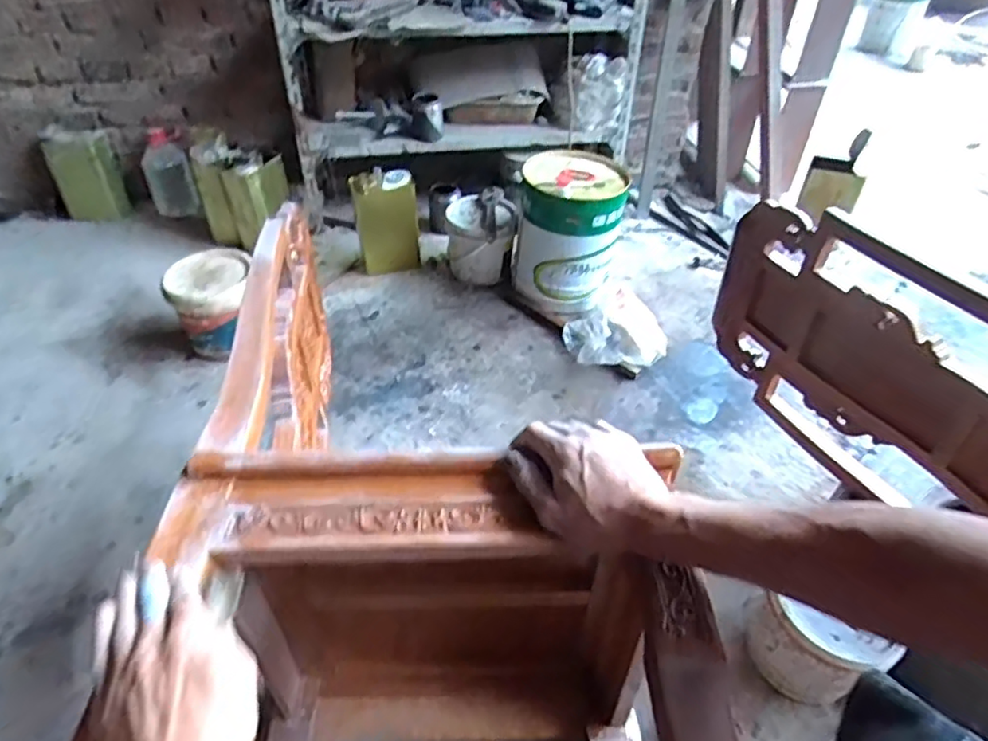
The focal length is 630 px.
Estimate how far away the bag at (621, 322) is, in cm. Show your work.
Edges: (577, 362), (648, 307)
Actual span ≈ 22.1 cm
Apparent span = √((648 − 577)² + (362 − 307)²) = 90 px
Depth = focal length × actual span / apparent span = 630 × 22.1 / 90 = 154.7 cm
